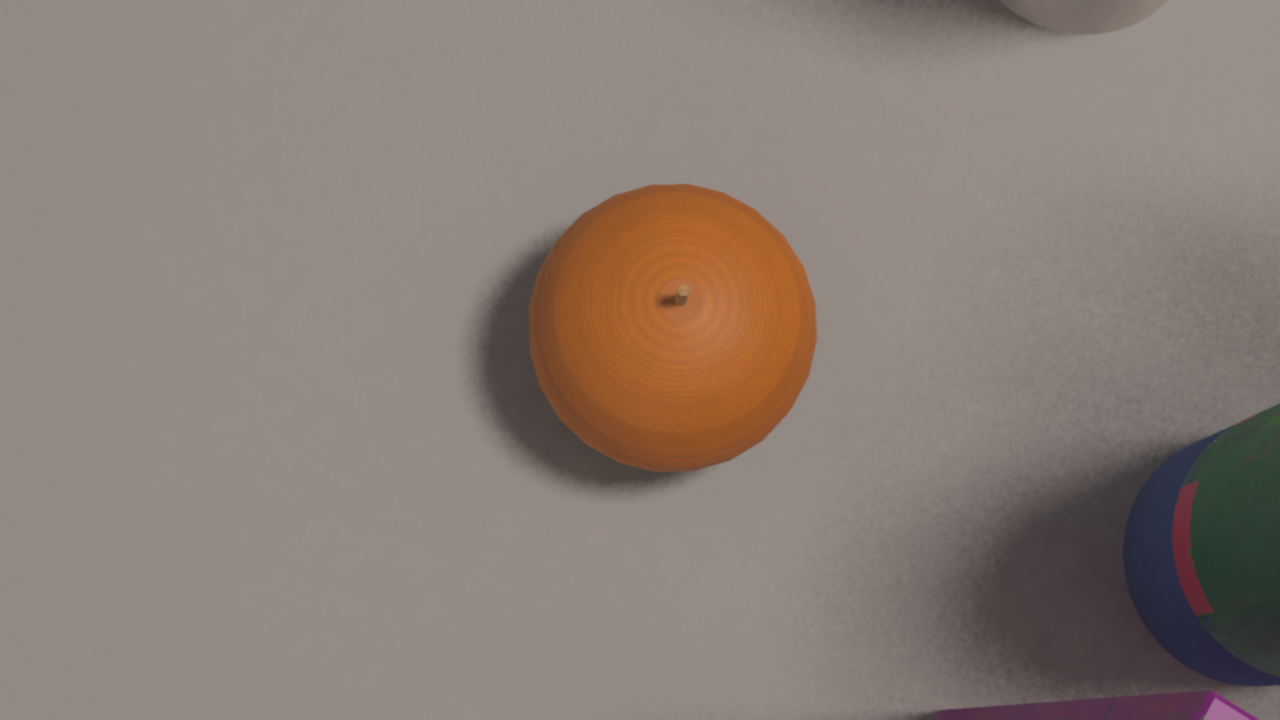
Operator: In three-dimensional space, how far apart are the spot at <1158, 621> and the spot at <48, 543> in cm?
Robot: 25.6
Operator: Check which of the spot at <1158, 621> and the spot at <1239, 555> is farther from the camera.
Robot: spot at <1158, 621>
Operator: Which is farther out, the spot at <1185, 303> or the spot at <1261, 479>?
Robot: spot at <1185, 303>
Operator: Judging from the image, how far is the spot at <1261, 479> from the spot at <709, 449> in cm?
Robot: 11.6
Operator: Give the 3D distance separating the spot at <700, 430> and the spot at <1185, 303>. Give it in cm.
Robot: 13.6
